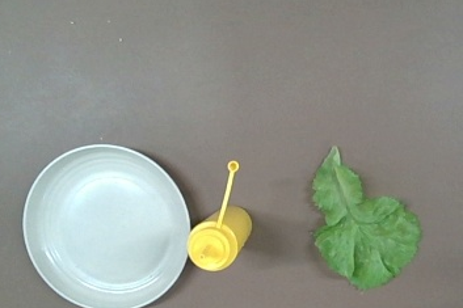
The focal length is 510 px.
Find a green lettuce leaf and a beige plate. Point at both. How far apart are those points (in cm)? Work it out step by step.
Green lettuce leaf: pixel (362, 227), depth ≈ 60.0 cm
Beige plate: pixel (106, 227), depth ≈ 61.0 cm
Gap in the image plane ≈ 30.6 cm
Depth gap = 61.0 - 60.0 = 1.0 cm
Total distance = √(gap in the image plane² + depth gap²) = √(30.6² + 1.0²) = 30.6 cm
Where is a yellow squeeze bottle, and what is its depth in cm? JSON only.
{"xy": [217, 243], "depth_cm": 45.9}
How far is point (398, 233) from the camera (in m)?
0.60
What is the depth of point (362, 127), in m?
0.59
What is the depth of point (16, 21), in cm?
58.0
